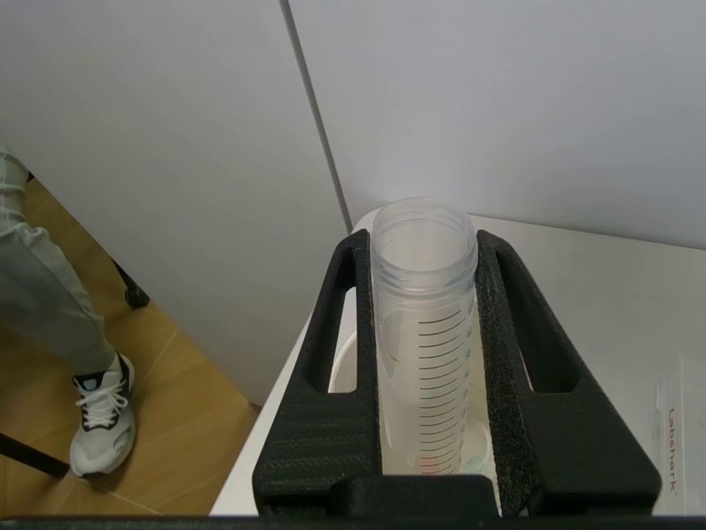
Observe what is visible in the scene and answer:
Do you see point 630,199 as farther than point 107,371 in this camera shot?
No

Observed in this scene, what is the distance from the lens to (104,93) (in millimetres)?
419

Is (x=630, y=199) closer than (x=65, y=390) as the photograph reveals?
Yes

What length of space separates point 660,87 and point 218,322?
2.261 feet

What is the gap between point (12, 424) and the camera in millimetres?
1253

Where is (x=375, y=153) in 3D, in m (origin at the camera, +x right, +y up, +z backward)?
(0.017, 0.081, -0.344)

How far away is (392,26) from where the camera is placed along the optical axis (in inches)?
10.25

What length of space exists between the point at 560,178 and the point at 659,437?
15.7cm

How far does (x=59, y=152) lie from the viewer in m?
0.54

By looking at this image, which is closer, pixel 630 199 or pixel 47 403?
pixel 630 199

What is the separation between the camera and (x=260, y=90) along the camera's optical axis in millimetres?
341

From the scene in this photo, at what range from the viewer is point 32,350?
4.549ft

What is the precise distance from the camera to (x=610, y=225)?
0.30 m

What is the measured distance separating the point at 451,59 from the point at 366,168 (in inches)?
4.65

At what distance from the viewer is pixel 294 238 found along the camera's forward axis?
0.49m

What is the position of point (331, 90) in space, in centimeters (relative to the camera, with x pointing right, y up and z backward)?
(-1.4, 11.6, -31.6)

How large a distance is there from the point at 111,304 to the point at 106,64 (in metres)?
1.16

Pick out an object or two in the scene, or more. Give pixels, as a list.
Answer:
- empty graduated test tube (423, 316)
- cup (340, 361)
